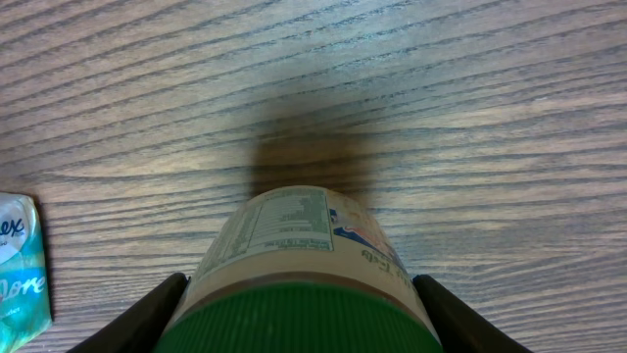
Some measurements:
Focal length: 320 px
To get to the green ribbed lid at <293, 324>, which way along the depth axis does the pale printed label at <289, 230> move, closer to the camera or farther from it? closer
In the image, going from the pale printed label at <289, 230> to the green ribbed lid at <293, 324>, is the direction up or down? down
